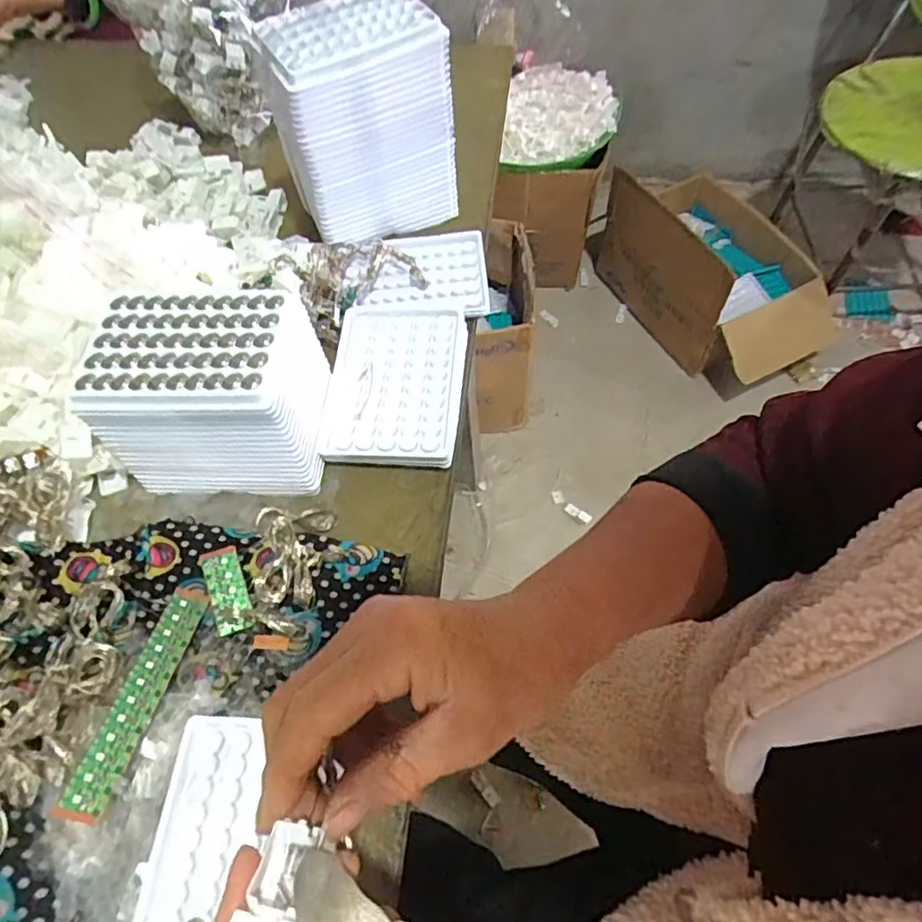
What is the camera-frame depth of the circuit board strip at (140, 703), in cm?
33.5
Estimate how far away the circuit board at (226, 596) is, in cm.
37.3
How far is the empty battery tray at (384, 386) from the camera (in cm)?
44.7
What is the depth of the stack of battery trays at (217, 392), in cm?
40.4
